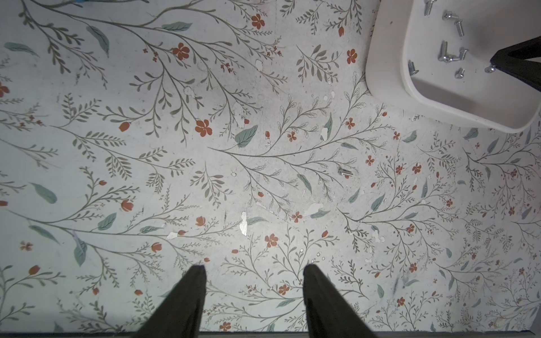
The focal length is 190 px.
What's the move from fingertips to the small silver screw at (459, 21), per gripper axis, in mm?
That's 276 millimeters to the right, 137 millimeters up and 252 millimeters forward.
